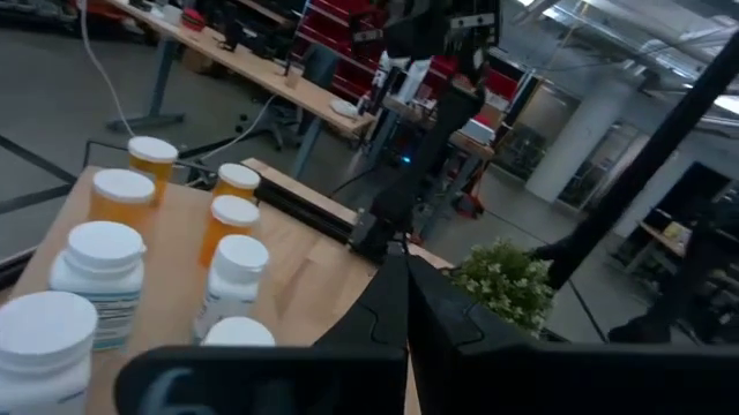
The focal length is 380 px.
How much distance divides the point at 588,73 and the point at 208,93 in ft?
15.30

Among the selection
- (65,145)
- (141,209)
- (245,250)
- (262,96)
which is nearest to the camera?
(245,250)

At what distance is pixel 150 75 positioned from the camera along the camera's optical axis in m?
3.69

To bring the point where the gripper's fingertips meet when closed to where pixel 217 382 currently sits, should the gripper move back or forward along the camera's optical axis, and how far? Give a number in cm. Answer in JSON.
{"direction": "back", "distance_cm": 7.5}

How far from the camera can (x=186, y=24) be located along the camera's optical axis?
2.66 m

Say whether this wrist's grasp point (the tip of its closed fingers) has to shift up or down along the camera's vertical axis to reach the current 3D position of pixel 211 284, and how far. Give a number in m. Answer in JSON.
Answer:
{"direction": "down", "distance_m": 0.035}

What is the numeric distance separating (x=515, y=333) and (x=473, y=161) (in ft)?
8.90

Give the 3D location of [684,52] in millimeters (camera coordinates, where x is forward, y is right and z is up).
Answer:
(4188, 3539, 1798)

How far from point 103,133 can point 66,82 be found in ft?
2.63

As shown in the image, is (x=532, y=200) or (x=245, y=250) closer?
(x=245, y=250)

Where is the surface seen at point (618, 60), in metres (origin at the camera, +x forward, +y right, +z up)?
(4.688, 3.126, 1.910)

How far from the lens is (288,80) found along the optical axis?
272.6 cm

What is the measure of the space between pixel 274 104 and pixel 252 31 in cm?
160.8

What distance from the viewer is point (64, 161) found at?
200.2cm

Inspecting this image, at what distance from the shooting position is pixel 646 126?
15.740 feet

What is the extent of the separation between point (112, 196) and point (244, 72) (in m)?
2.37

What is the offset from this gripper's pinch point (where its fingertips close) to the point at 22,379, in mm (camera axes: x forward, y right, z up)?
(56, -166, -57)

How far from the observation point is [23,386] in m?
0.17

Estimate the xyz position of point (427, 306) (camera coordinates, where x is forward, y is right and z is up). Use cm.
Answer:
(7.5, 1.1, -1.9)

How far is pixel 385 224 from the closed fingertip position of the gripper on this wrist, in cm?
70.6

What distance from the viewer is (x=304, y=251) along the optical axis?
0.74 meters

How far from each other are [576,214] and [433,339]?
6084 mm

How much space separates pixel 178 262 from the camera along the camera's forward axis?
1.183ft

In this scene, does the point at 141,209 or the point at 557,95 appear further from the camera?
the point at 557,95

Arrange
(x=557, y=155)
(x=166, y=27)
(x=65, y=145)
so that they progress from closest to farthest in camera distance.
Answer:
1. (x=65, y=145)
2. (x=166, y=27)
3. (x=557, y=155)

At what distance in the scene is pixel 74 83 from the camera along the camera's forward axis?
2.83m

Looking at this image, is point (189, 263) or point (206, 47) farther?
point (206, 47)
